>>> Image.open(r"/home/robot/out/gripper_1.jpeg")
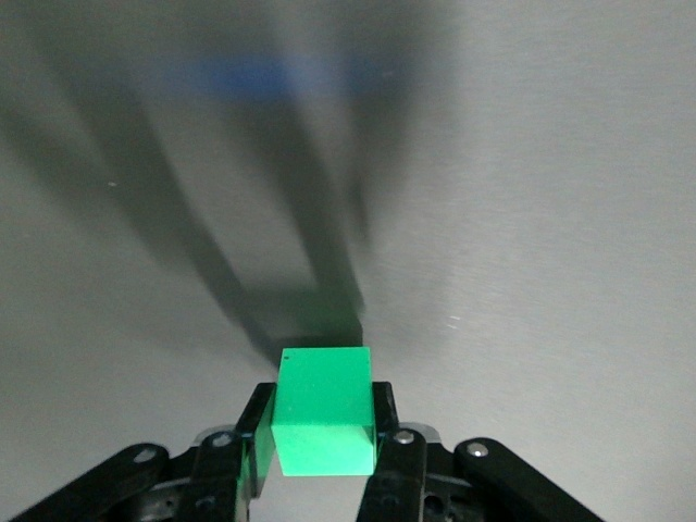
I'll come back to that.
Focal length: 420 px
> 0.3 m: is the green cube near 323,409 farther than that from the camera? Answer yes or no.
No.
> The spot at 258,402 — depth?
About 0.143 m.
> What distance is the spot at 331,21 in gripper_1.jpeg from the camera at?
Looks like 0.101 m.
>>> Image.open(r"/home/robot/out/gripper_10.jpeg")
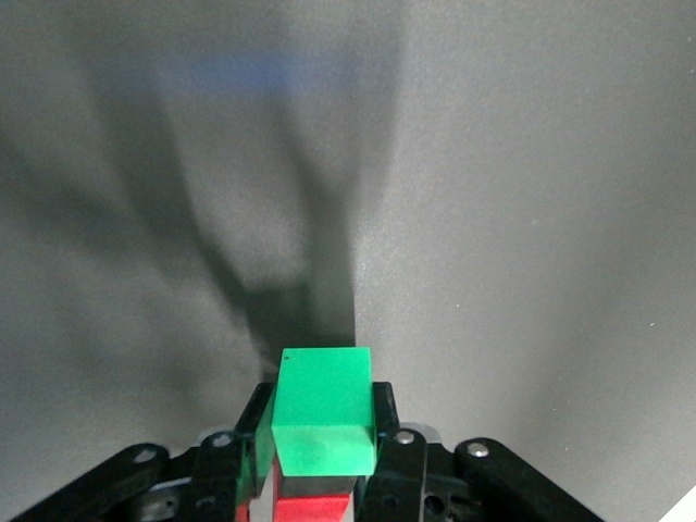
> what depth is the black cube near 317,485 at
Around 0.184 m.
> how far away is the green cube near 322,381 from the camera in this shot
I'd say 0.153 m.
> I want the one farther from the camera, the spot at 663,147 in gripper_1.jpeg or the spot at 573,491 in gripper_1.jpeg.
Looks like the spot at 573,491 in gripper_1.jpeg.
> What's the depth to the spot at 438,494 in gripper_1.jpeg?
Somewhere near 0.106 m.
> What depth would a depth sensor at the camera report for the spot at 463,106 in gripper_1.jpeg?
Roughly 0.114 m from the viewpoint.
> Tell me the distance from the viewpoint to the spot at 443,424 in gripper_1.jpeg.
It's about 0.207 m away.
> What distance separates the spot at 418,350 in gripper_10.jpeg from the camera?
It's roughly 0.204 m from the lens.
